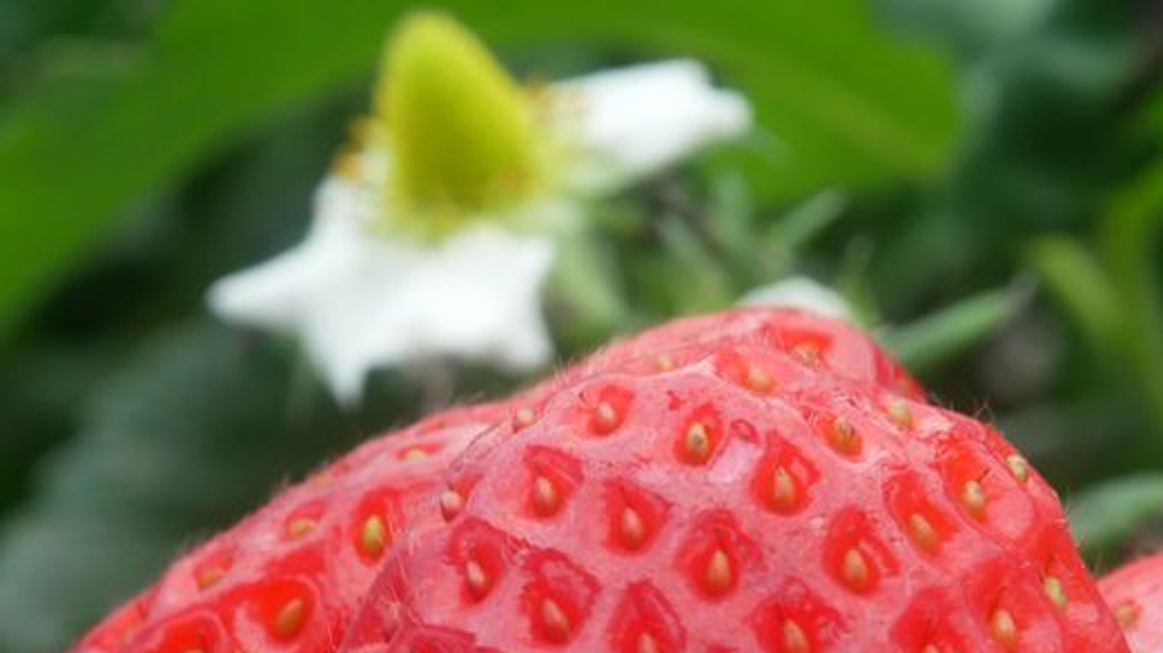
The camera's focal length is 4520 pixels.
**Question:** distance from camera to the white strawberry flower at (x=464, y=206)?
1. 137 mm 2. 231 mm
**Answer:** 2

**Question:** How far away does the spot at (x=854, y=134) sit from the point where this was shot?
1. 78 mm 2. 260 mm 3. 43 mm 4. 143 mm
**Answer:** 2

**Question:** Pick the nearer of the spot at (x=696, y=433) and the spot at (x=190, y=239).
1. the spot at (x=696, y=433) 2. the spot at (x=190, y=239)
**Answer:** 1

**Question:** Report the depth value at the spot at (x=186, y=424).
1. 142 mm 2. 274 mm
**Answer:** 2

